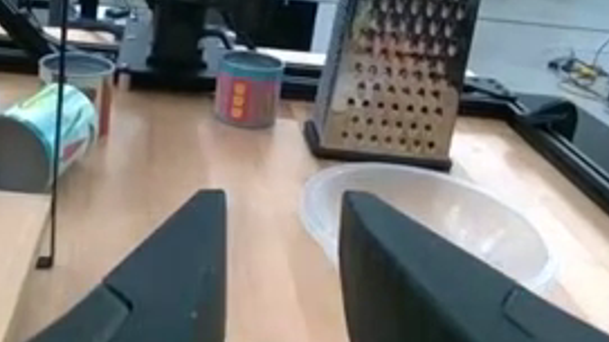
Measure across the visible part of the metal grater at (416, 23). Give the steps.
True span ≈ 11.9 cm
Opposite edges: (338, 7), (472, 35)
Span in pixels = √((472 − 338)² + (35 − 7)²) = 137 px
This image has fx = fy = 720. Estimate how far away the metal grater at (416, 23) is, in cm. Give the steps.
Distance = focal length × true span ÷ span in pixels = 720 × 11.9 ÷ 137 = 62.5 cm
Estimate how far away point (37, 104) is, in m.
0.519
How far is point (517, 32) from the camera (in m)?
4.094
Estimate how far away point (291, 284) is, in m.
0.457
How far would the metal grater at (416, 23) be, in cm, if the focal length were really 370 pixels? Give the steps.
Distance = focal length × true span ÷ span in pixels = 370 × 11.9 ÷ 137 = 32.1 cm
